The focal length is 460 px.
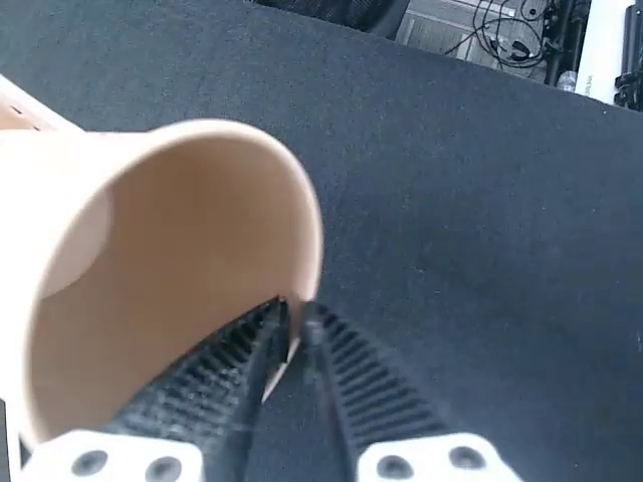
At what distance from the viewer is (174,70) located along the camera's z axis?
1.053 ft

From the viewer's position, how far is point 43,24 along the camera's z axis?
32.3 cm

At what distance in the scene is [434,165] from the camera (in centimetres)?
31.6

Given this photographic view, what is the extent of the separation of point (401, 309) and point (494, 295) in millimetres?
62

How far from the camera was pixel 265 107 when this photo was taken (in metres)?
0.319

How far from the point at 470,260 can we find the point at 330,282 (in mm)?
95

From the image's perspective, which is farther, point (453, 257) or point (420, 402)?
point (453, 257)

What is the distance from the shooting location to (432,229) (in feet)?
1.005

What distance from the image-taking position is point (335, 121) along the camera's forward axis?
319 millimetres

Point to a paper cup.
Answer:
[170, 252]

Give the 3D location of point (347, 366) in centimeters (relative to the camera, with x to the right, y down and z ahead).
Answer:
(0.7, 3.0, 10.1)

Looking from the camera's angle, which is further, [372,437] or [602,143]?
[602,143]

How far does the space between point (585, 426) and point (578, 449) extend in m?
0.015

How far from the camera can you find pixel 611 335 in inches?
11.72

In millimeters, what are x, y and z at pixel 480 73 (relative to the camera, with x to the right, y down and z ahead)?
(119, -115, 331)

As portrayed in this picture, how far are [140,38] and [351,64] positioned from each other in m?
0.150

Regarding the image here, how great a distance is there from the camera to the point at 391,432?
3.34 inches
